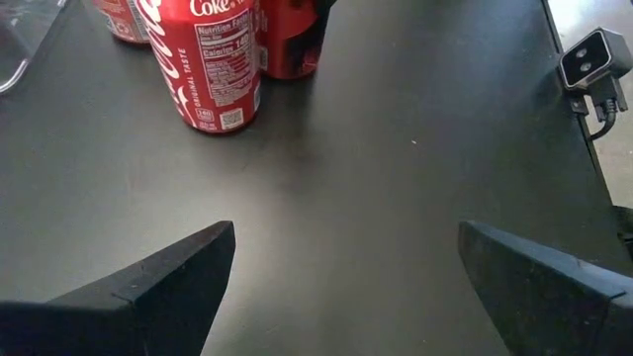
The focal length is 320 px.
the red can at (x=214, y=59) horizontal side vs hand = left
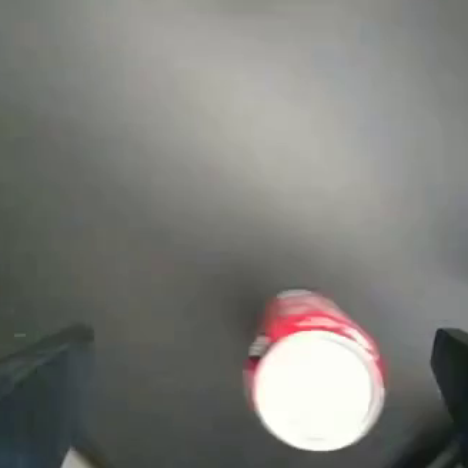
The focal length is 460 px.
the lone red can at (x=317, y=385) horizontal side vs hand = right
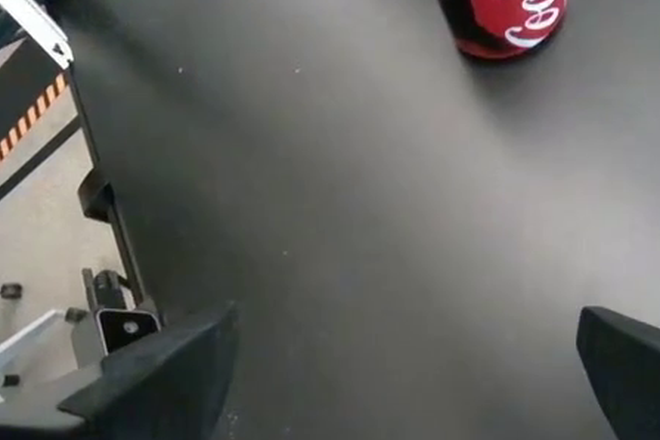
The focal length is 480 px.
the lone red can horizontal side vs hand = right
